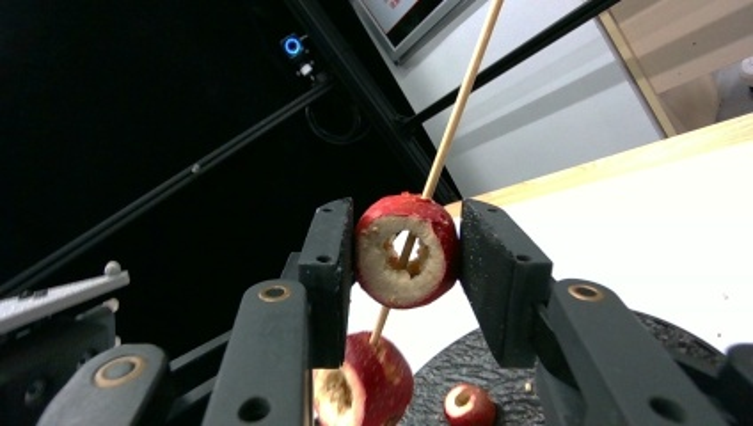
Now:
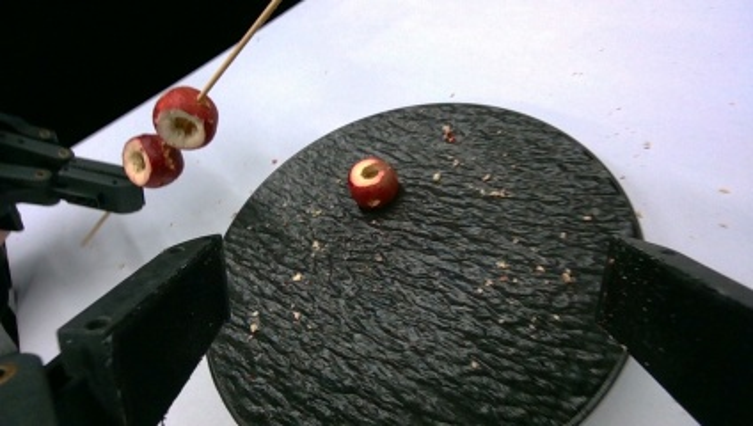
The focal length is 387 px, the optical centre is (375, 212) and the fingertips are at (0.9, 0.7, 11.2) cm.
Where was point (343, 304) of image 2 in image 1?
out of view
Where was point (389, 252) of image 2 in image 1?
out of view
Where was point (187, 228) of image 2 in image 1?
out of view
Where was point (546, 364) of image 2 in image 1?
out of view
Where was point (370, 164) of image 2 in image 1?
[462, 390]
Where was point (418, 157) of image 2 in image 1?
[504, 373]
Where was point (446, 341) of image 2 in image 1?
out of view
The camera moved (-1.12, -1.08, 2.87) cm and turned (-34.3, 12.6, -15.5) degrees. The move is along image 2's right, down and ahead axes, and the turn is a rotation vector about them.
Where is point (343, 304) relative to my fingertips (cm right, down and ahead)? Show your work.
In image 1: out of view, so can't triangulate
Depth ≈ 19.0 cm
Right of the camera = (x − centre x) × depth ÷ focal length = (343 − 375) × 19.0 ÷ 387 = -1.6 cm
Down from the camera = (y − centre y) × depth ÷ focal length = (304 − 212) × 19.0 ÷ 387 = 4.5 cm
From the fingertips = (right, down, depth) − fingertips = (-1.6, 4.5, 19.0) − (0.9, 0.7, 11.2) = (-2.5, 3.8, 7.8) cm
Is that point where the fingertips would close? no
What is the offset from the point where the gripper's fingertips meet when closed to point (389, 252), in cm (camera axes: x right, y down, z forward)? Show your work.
In image 1: out of view, so can't triangulate
Depth ≈ 20.3 cm
Right of the camera = (x − centre x) × depth ÷ focal length = (389 − 375) × 20.3 ÷ 387 = 0.7 cm
Down from the camera = (y − centre y) × depth ÷ focal length = (252 − 212) × 20.3 ÷ 387 = 2.1 cm
From the fingertips = (right, down, depth) − fingertips = (0.7, 2.1, 20.3) − (0.9, 0.7, 11.2) = (-0.2, 1.4, 9.1) cm
Is that point where the fingertips would close? no
